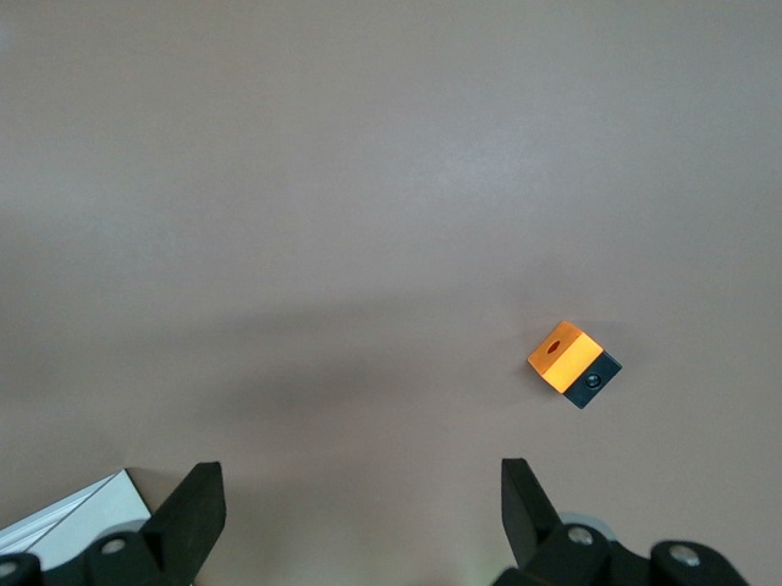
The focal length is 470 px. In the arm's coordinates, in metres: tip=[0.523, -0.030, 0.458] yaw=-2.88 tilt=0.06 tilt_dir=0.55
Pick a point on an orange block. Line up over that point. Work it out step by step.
Orange block: at (568, 358)
Where the gripper would land: (404, 293)
Offset right in the image ~ 0.195 m
Offset up in the image ~ -0.068 m
Image right, in the arm's axes = (cos(yaw), sin(yaw)) = (cos(-2.88), sin(-2.88)) = (-0.966, -0.259)
Image up, in the arm's axes = (-sin(yaw), cos(yaw)) = (0.259, -0.966)
Move = offset right * image right + offset up * image up = 0.195 * (-0.966, -0.259) + (-0.068) * (0.259, -0.966) = (-0.206, 0.015) m
New position = tip + move = (0.523, -0.030) + (-0.206, 0.015) = (0.317, -0.015) m
Distance to move = sqrt((-0.206)**2 + 0.015**2) = 0.207 m
Lined up already (within 0.02 m)? 0.207 >= 0.02, so no
